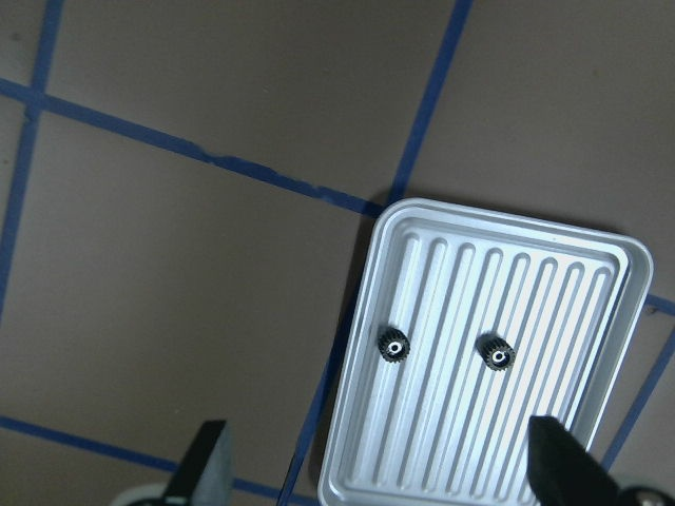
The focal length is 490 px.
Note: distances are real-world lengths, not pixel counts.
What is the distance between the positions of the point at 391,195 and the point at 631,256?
175 millimetres

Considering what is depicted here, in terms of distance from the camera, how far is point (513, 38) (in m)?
0.31

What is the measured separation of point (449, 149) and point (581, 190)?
96 millimetres

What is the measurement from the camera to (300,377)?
36.4 centimetres

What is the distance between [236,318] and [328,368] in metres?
0.08

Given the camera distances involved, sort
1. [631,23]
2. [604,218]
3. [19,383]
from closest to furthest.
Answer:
[631,23], [604,218], [19,383]

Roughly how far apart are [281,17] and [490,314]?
9.61 inches

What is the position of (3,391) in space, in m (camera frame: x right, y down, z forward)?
(-0.250, 0.103, 0.363)

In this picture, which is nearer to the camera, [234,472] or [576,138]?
[576,138]

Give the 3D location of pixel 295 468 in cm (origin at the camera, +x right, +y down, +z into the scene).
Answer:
(-3.4, 16.9, 38.5)

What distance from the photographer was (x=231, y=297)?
0.35m

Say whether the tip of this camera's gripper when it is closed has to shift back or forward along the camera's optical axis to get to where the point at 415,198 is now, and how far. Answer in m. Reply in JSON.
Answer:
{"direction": "forward", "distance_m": 0.158}

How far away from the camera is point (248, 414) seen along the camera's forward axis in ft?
1.22

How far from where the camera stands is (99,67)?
0.31 m

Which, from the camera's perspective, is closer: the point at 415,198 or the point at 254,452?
the point at 415,198

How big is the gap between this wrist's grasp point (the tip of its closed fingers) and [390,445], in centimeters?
23.8

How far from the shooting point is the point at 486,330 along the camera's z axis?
356mm

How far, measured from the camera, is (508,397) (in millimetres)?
371

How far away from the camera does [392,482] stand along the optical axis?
387 mm

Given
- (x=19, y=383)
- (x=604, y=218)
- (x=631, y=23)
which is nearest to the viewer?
(x=631, y=23)

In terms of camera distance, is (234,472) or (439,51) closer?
(439,51)

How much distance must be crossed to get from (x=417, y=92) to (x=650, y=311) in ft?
0.77

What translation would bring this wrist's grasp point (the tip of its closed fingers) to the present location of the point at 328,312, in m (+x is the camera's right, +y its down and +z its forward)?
(-0.020, -0.015, 0.191)

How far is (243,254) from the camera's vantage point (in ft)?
1.11

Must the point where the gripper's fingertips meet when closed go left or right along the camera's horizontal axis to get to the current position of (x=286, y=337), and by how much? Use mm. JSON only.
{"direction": "left", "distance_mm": 50}

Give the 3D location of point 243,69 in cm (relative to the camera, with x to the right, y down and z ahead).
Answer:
(-6.1, -11.6, 30.9)

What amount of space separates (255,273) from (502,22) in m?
0.23
